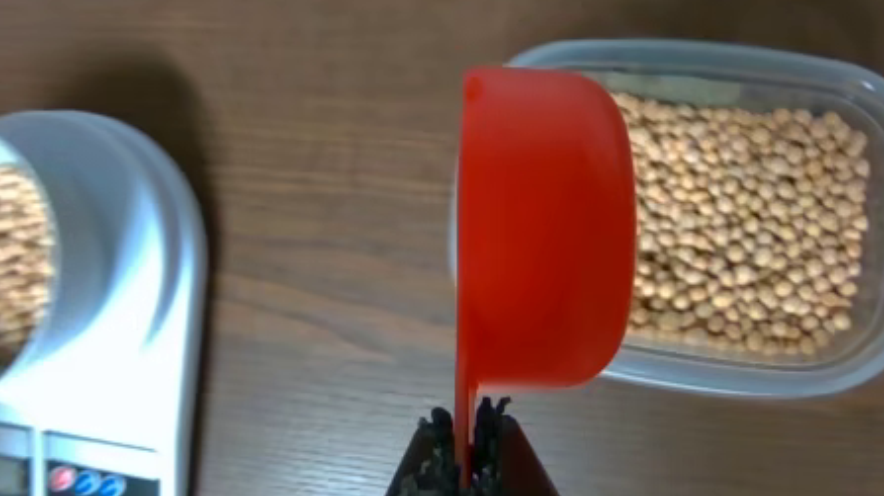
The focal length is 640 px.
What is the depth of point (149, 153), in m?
0.32
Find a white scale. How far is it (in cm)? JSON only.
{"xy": [52, 463], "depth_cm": 32.2}
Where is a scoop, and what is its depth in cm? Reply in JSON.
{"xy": [544, 271], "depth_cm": 9.0}
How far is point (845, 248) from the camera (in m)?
0.23
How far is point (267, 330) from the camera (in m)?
0.33
